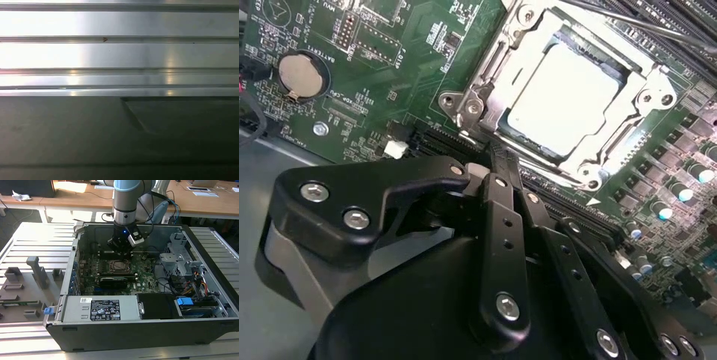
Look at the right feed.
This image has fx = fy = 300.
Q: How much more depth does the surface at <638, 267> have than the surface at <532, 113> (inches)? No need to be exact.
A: 2
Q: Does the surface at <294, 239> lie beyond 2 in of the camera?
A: yes
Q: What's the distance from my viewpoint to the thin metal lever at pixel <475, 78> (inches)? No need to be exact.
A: 5
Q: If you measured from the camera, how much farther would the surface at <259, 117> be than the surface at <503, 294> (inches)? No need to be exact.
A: 3
